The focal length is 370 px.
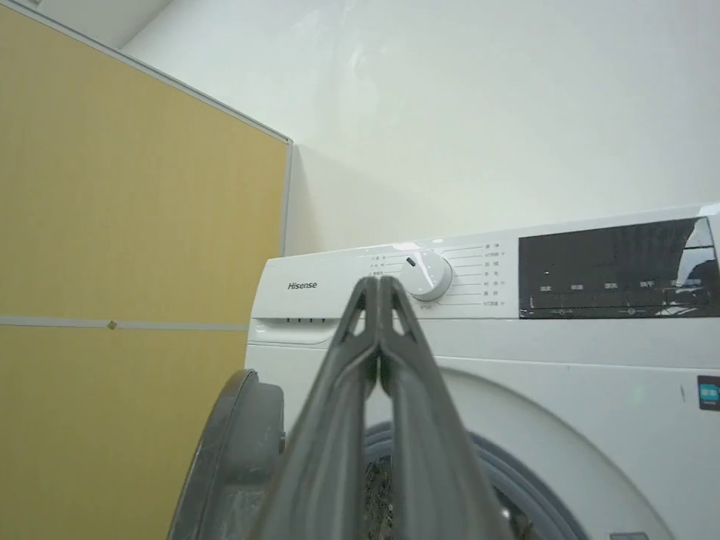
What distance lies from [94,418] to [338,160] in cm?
93.2

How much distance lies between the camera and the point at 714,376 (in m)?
0.252

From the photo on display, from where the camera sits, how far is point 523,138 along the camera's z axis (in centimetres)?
81.5

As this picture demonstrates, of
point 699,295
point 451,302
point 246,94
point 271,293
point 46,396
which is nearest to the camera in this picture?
point 699,295

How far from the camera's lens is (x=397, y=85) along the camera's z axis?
104.7 centimetres

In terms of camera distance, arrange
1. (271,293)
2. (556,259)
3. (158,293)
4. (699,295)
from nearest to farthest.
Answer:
(699,295)
(556,259)
(271,293)
(158,293)

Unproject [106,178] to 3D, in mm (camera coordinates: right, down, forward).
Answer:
(-616, -224, 896)

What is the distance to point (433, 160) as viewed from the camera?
37.33 inches

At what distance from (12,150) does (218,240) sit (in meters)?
0.499

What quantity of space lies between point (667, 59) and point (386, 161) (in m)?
0.653

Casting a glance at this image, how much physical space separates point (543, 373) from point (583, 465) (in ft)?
0.278

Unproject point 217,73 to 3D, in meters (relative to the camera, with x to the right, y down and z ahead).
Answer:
(-0.641, -0.884, 1.639)

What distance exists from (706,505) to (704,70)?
0.765 meters

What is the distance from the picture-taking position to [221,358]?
110.4 cm

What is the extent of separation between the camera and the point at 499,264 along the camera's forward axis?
369mm

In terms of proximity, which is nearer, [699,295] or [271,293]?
[699,295]

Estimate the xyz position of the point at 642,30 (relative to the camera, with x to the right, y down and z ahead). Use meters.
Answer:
(0.573, -0.488, 0.690)

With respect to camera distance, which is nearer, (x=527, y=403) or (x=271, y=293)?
(x=527, y=403)

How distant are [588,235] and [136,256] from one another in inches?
39.09

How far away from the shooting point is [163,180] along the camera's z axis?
3.279 ft

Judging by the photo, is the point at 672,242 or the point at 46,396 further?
the point at 46,396

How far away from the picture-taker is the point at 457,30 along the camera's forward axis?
0.950m

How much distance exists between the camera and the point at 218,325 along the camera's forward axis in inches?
43.47
